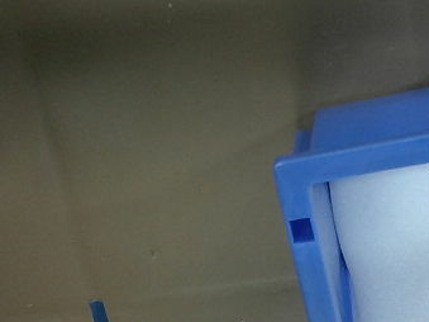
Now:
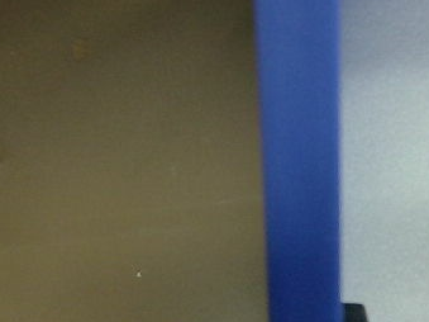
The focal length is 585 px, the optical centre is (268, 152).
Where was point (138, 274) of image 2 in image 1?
[240, 321]
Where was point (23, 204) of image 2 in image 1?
[167, 280]
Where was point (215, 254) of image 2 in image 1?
[290, 308]
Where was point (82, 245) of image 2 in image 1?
[205, 304]
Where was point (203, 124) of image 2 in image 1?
[281, 231]
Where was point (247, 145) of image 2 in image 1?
hidden
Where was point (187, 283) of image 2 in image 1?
out of view
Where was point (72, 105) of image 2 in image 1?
[199, 221]
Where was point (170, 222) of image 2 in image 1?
[261, 289]
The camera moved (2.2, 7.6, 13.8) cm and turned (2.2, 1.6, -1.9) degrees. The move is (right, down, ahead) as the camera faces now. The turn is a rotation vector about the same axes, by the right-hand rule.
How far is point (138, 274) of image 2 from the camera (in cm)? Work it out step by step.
Match in image 1: (240, 321)
Lens distortion: small
With the camera's turn undone = (240, 321) rotated by (-2.2, -1.6, 1.9) degrees = (217, 345)
Shift in x = 217 - 138 = 79 px
Pixels from centre = 217 - 268 = -51 px
Depth = (focal length * move right - pixels from centre * move ahead) / shift = (585 * 2.2 - (-51) * 13.8) / 79 = (1287 - (-703.8)) / 79 = 1990.8 / 79 = 25.2 cm
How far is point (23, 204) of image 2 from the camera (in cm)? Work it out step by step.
Match in image 1: (167, 280)
Lens distortion: small
With the camera's turn undone = (167, 280) rotated by (-2.2, -1.6, 1.9) degrees = (144, 301)
Shift in x = 144 - 23 = 121 px
Pixels from centre = 144 - 268 = -124 px
Depth = (focal length * move right - pixels from centre * move ahead) / shift = (585 * 2.2 - (-124) * 13.8) / 121 = (1287 - (-1711.2)) / 121 = 2998.2 / 121 = 24.8 cm
